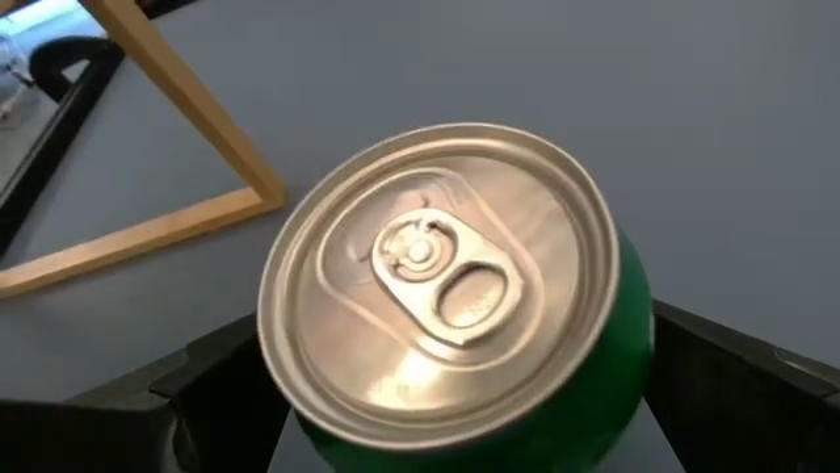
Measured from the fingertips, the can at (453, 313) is 0.04 meters away.
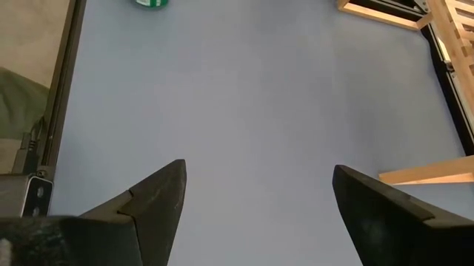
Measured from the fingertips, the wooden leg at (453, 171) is 0.33 meters away.
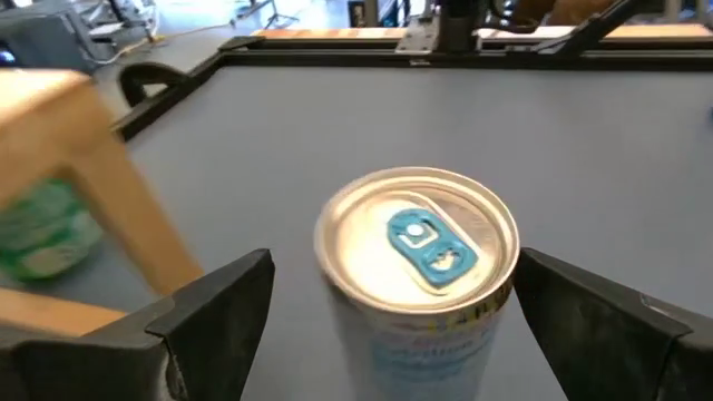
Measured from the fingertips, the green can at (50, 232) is 0.26 meters away.
